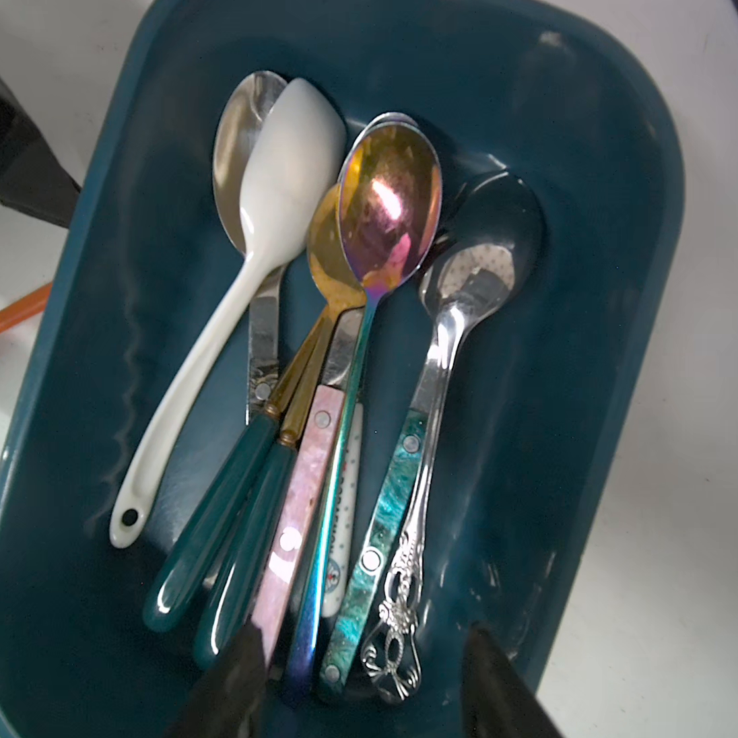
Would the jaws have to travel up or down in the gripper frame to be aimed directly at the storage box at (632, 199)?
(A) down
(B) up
B
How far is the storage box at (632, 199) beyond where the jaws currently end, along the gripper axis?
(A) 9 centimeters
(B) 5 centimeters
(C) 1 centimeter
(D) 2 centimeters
A
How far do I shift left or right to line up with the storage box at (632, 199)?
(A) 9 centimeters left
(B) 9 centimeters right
B
